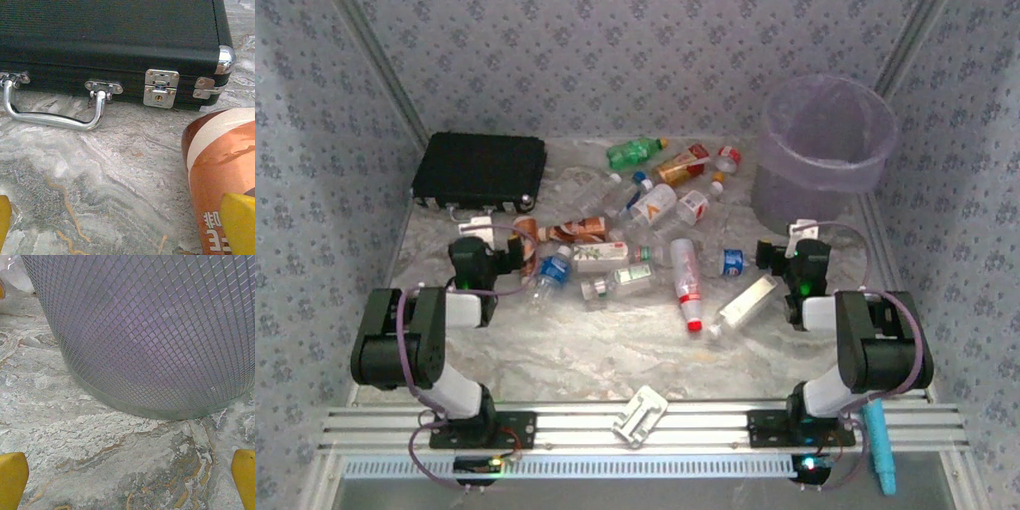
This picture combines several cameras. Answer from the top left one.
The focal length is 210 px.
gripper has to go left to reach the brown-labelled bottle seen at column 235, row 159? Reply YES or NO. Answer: NO
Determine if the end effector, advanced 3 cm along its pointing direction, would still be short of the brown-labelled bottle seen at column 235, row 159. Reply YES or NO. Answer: NO
